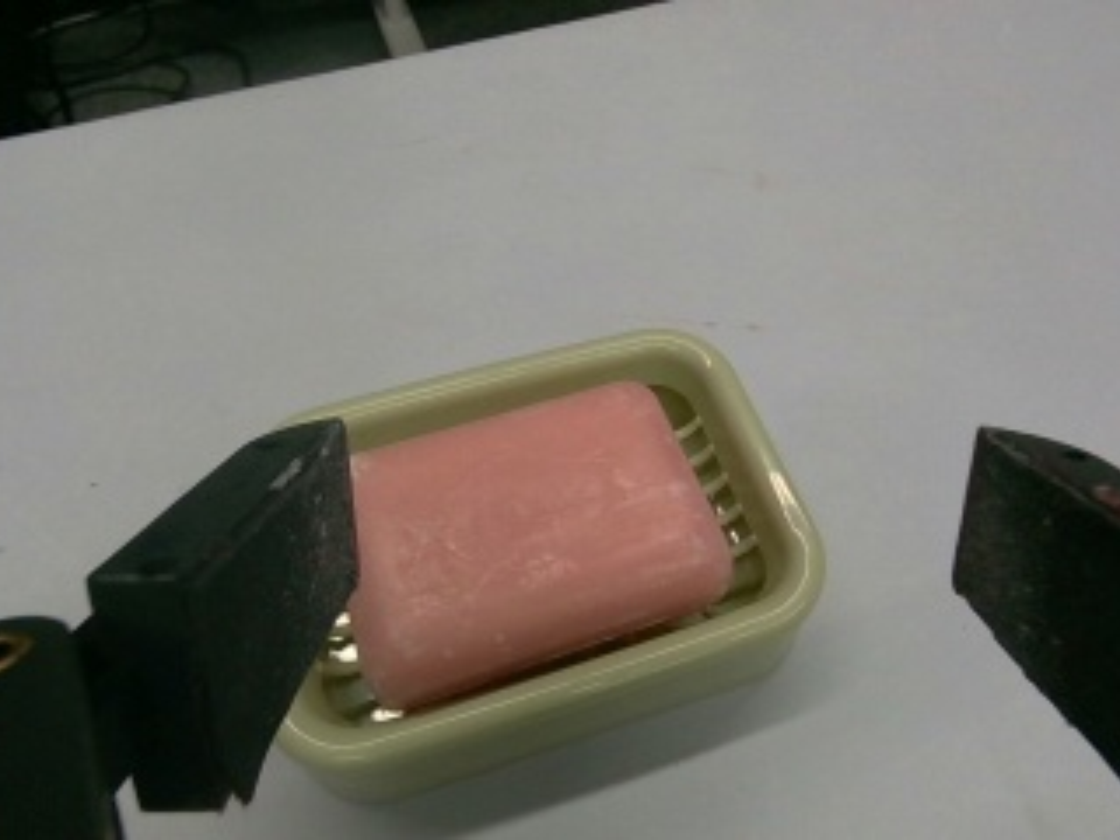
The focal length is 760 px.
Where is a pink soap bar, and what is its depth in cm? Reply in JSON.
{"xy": [540, 540], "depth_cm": 15.3}
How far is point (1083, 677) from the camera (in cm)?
7.5
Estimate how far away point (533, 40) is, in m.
0.33
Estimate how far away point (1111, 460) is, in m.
0.22
